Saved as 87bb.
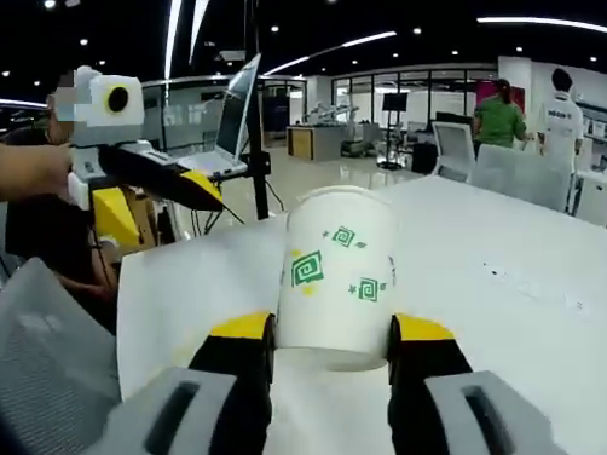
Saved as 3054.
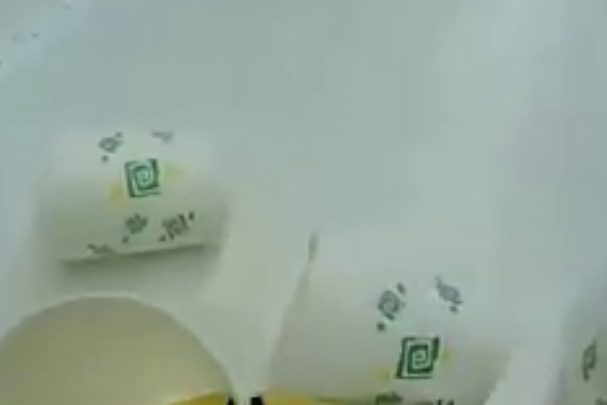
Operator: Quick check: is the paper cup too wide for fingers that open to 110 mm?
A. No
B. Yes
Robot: A.
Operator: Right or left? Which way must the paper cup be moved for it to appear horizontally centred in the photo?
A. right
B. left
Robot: A.
